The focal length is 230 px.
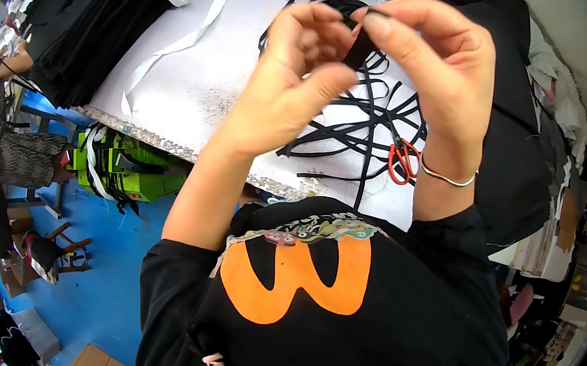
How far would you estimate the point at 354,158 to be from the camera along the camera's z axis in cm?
52.8

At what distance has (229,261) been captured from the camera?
0.208 meters

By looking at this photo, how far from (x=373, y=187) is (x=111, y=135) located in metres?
1.012

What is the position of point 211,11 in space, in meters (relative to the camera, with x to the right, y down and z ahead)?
(-0.229, -0.481, 0.483)

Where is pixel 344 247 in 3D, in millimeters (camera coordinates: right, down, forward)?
(51, 65, 221)

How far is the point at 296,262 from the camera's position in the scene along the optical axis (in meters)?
0.207

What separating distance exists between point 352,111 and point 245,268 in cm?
45.4

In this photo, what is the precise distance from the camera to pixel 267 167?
0.505 metres

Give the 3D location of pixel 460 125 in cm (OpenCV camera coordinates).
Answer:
(10.0, -3.3, 10.7)

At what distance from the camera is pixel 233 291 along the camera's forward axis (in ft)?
0.609

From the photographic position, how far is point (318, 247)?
0.756 feet

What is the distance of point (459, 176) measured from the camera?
167 mm

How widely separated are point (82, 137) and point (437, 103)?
1273 mm

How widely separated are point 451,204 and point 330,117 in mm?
360

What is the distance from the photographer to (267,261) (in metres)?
0.206

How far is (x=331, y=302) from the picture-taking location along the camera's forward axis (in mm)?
174
